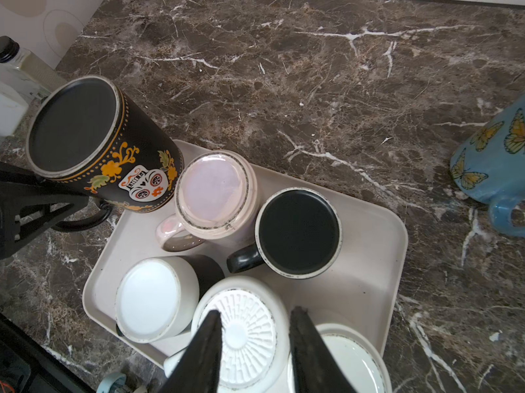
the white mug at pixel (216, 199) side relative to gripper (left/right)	left
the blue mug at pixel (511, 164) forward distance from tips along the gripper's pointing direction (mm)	133
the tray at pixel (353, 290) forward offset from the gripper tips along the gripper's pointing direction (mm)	124
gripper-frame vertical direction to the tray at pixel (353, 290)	down
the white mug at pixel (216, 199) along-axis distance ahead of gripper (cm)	11.8
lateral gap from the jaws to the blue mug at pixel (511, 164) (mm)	right: 244
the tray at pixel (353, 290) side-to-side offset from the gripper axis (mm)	right: 119
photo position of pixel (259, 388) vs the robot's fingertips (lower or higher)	lower
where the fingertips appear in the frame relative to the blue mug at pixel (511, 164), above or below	below
